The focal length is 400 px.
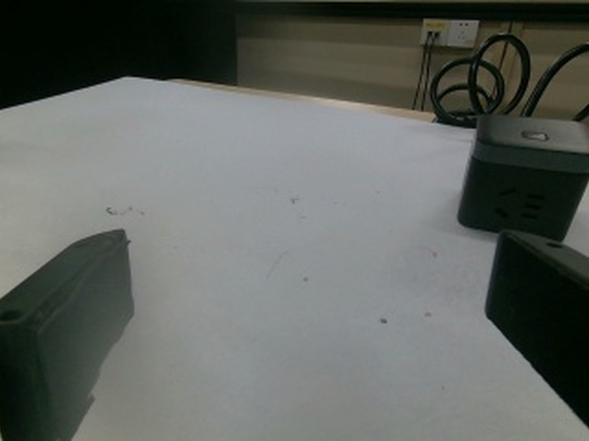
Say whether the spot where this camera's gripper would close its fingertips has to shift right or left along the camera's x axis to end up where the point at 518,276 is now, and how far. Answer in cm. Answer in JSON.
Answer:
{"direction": "right", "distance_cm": 4.4}

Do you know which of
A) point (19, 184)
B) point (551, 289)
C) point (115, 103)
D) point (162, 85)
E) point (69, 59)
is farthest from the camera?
point (69, 59)

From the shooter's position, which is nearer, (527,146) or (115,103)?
(527,146)

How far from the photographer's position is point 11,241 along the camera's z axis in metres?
0.243

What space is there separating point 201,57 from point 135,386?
1.297 meters

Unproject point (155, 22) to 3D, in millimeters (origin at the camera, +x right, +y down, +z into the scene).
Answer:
(-384, -546, 1077)

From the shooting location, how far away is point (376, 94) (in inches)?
61.30

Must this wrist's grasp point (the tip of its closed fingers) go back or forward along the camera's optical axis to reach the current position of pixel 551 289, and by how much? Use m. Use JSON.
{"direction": "back", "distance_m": 0.037}

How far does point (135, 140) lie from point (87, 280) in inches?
14.09

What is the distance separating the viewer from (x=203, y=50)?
128.2 centimetres

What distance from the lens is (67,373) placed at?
0.066m

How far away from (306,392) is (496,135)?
0.178m

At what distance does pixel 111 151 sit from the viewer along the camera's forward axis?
1.226 feet

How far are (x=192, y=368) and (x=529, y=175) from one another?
0.201 metres

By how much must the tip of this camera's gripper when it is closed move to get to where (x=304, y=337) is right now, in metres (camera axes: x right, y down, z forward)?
(0.002, 0.044, 0.066)

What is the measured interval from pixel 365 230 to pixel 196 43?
1198 mm

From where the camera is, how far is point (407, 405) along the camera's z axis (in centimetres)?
15.0

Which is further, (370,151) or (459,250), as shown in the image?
(370,151)

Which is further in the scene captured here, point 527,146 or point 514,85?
point 514,85

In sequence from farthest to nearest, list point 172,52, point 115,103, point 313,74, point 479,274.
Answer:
point 313,74, point 172,52, point 115,103, point 479,274

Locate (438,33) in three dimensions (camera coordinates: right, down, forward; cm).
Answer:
(48.8, -63.4, 138.1)

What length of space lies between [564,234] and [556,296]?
0.636 ft

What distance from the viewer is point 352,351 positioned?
17.1cm

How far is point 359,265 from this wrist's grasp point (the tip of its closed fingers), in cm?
11.6

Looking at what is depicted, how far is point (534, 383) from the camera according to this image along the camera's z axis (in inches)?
6.24

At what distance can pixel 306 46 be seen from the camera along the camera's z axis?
62.82 inches

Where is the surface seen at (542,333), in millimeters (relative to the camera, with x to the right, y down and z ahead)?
(47, 22, 79)
